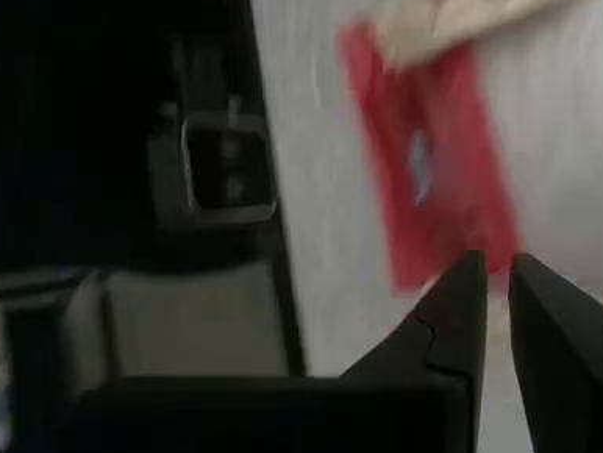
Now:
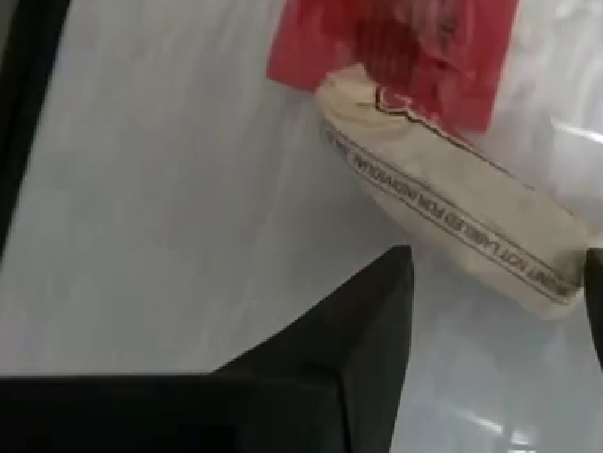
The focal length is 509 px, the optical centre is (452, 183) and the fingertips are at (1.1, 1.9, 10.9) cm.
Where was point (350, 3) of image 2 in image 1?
[416, 235]
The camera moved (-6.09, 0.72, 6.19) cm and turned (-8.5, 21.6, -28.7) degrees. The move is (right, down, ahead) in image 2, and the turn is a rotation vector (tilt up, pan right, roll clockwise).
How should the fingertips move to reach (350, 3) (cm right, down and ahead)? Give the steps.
In image 1: (416, 235)
Lens distortion: small
Without the rotation = (416, 235) rotated by (8.5, -21.6, 28.7) degrees = (212, 86)
Shift in x = 212 − 350 = -138 px
Pixels from centre = 212 − 452 = -240 px
Depth = (focal length × move right − pixels from centre × move ahead) / shift = (509 × (-6.09) − (-240) × 6.19) / (-138) = (-3099.81 − (-1485.6)) / (-138) = -1614.21 / (-138) = 11.7 cm
Right of the camera = (x − centre x) × depth / focal length = (350 − 452) × 11.7 / 509 = -2.3 cm
Down from the camera = (y − centre y) × depth / focal length = (3 − 183) × 11.7 / 509 = -4.1 cm
From the fingertips = (right, down, depth) − fingertips = (-2.3, -4.1, 11.7) − (1.1, 1.9, 10.9) = (-3.4, -6.0, 0.8) cm
Between the fingers? no
